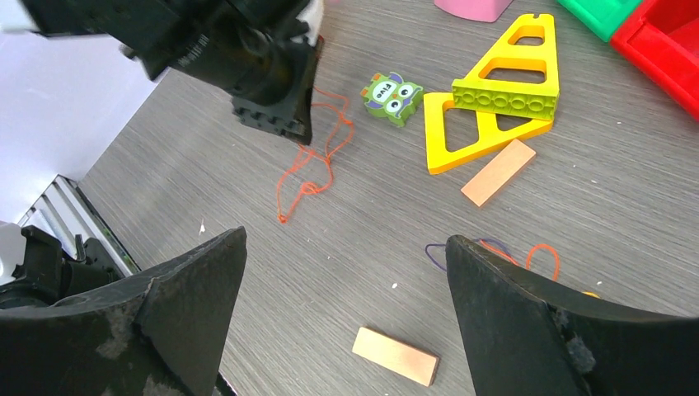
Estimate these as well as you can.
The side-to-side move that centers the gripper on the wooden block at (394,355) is 4.1 cm right.
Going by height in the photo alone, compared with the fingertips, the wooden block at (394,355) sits lower.
